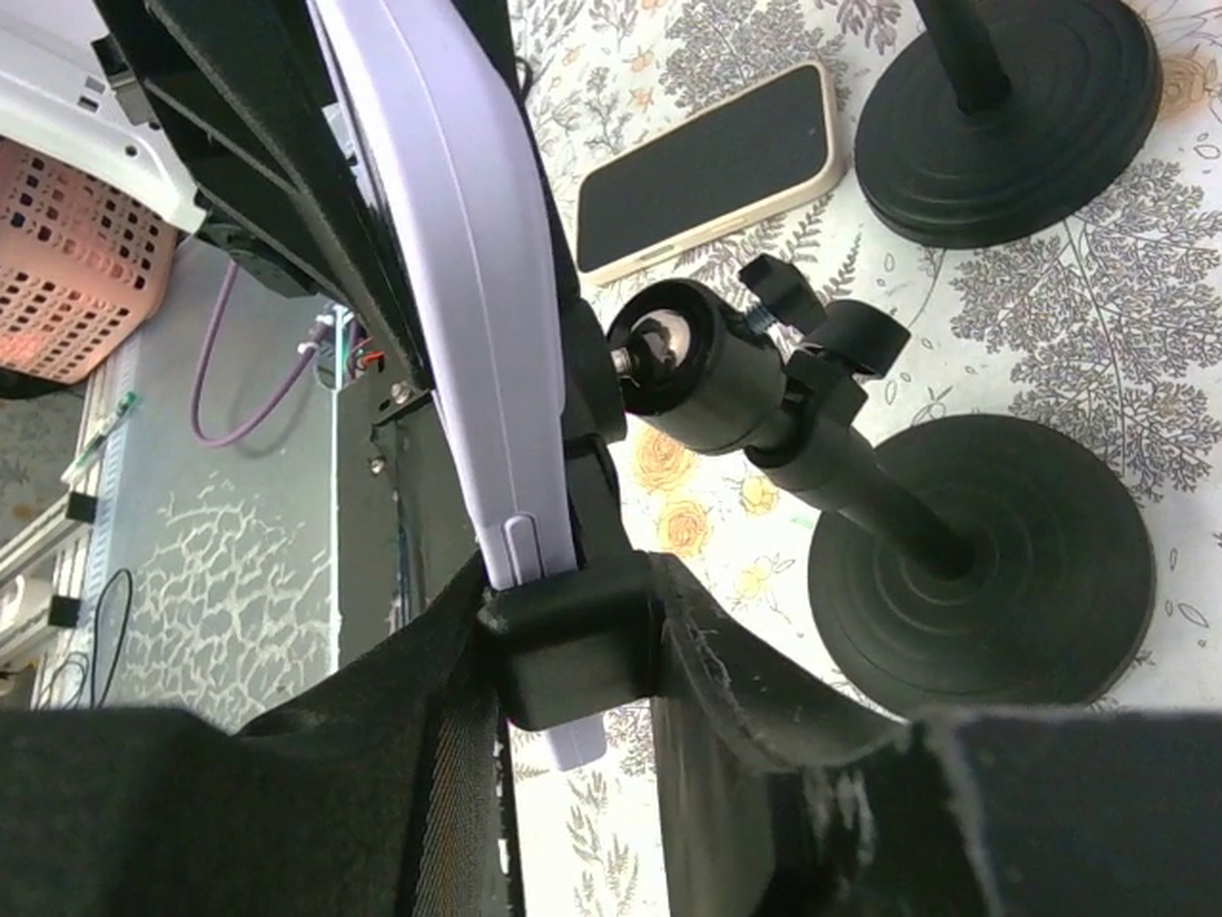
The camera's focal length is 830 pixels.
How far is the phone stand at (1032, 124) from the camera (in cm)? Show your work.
Real size ≈ 10.9 cm
Edge pixels: (860, 124), (1152, 124)
Size in the image = 1152 - 860 = 292 px
Distance = focal length * real size / size in the image = 830 * 10.9 / 292 = 31.0 cm
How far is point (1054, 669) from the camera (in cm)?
25.7
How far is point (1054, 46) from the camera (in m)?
0.315
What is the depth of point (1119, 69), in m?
0.300
